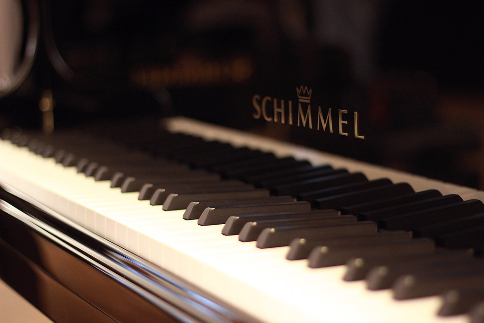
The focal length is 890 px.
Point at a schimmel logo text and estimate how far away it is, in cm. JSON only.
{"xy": [305, 114], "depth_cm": 83.8}
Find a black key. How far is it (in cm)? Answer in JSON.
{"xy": [371, 262], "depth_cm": 57.1}
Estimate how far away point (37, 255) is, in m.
0.882
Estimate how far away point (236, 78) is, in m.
0.984
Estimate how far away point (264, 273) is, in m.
0.583
